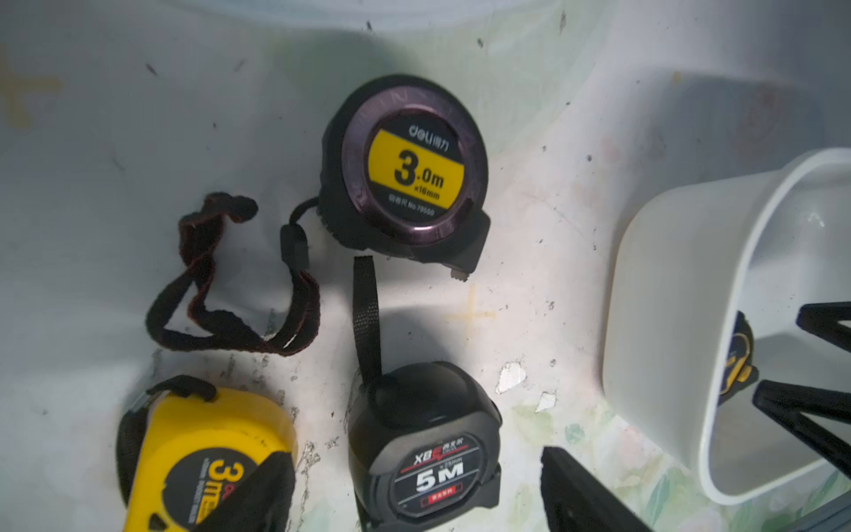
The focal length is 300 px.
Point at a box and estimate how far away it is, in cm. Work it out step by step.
Pixel: (690, 322)
Edge pixels: (726, 178), (726, 505)
Span in pixels = 505 − 178 = 327 px
Physical span ≈ 15.4 cm
Distance = focal length × physical span / span in pixels = 300 × 15.4 / 327 = 14.1 cm
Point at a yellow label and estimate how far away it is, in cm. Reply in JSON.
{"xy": [405, 170], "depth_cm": 9.8}
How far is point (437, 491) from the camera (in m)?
0.125
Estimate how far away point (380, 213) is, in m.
0.098
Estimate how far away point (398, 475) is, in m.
0.116
